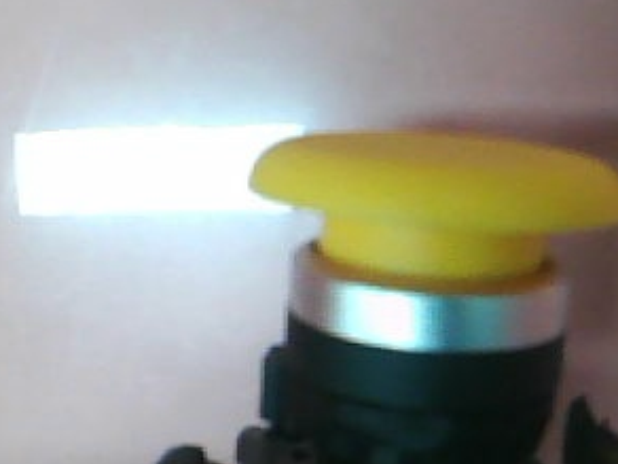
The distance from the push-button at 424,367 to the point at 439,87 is 7.0 centimetres.
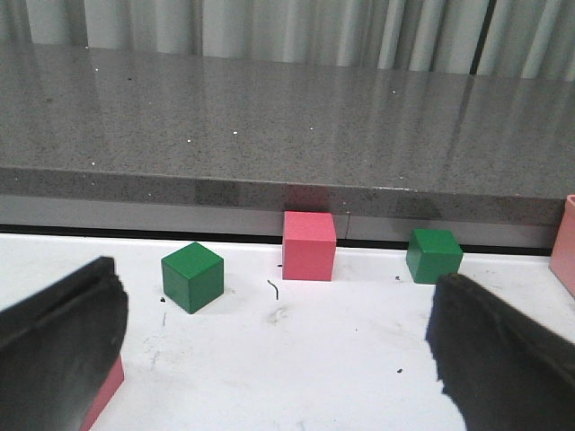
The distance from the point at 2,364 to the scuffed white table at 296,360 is 39.0 centimetres.
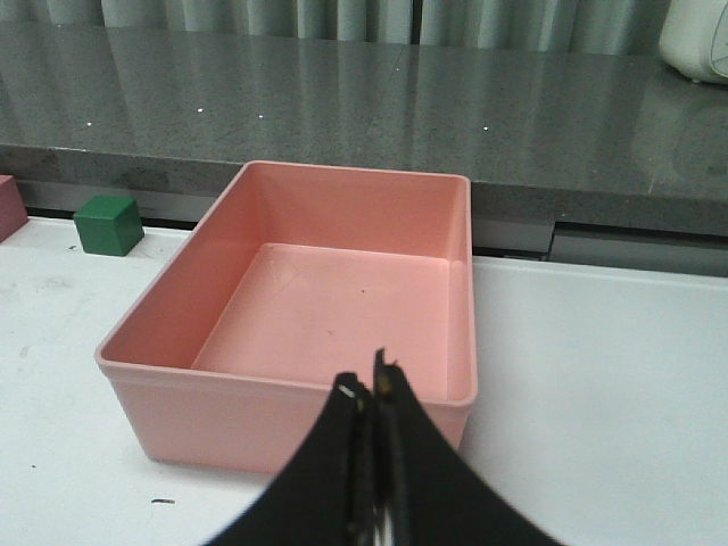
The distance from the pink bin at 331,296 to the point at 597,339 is 25.6 centimetres.
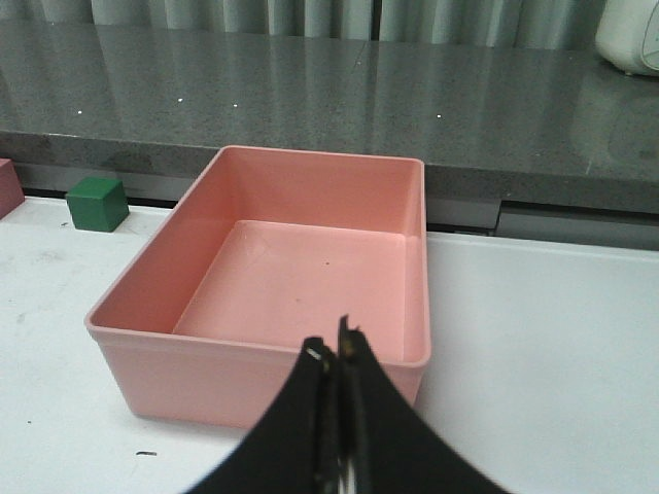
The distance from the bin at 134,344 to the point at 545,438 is 31.6 centimetres.
